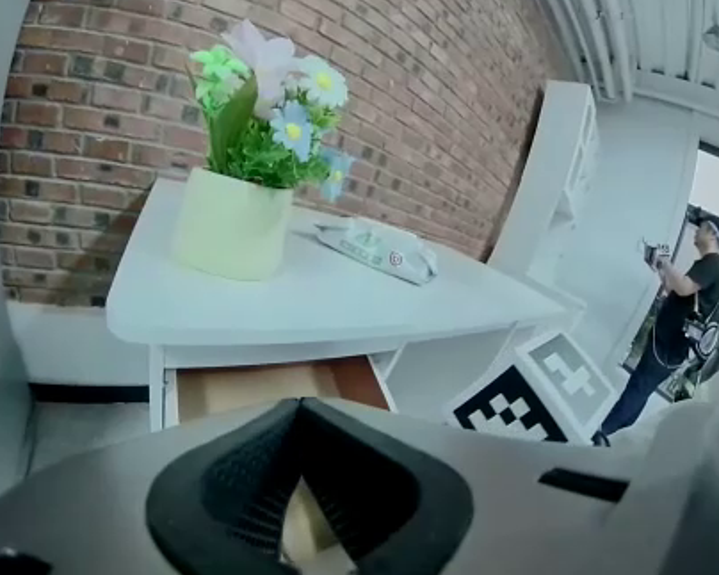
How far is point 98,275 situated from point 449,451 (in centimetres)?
80.2

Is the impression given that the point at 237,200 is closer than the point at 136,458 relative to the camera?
No

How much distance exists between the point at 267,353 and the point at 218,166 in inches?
6.73

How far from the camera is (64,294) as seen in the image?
43.8 centimetres

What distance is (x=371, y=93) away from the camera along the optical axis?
0.734 metres

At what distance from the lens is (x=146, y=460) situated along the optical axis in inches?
2.02

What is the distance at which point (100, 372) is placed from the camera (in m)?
0.559

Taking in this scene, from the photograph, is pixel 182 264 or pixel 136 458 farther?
pixel 182 264

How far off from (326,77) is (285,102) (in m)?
0.030

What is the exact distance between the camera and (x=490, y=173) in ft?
4.411

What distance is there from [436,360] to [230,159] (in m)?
0.853

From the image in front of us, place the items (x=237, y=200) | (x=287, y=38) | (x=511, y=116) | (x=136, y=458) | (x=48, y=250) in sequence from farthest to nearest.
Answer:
(x=511, y=116) → (x=287, y=38) → (x=48, y=250) → (x=237, y=200) → (x=136, y=458)

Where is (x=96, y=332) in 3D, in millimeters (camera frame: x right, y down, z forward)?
(-712, 138, 519)

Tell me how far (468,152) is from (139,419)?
1.666 m

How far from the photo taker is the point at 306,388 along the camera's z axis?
430mm

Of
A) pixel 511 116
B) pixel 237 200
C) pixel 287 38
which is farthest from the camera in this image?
pixel 511 116

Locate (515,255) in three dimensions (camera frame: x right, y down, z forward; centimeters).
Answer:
(90.5, -17.4, 152.2)

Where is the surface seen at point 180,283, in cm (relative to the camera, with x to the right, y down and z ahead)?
(-11.9, -0.1, 15.4)

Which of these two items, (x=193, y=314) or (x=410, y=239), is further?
(x=410, y=239)

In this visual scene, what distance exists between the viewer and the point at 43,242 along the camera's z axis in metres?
0.357

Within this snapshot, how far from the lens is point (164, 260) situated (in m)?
0.170

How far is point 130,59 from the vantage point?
32.4 centimetres

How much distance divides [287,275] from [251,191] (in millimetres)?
91
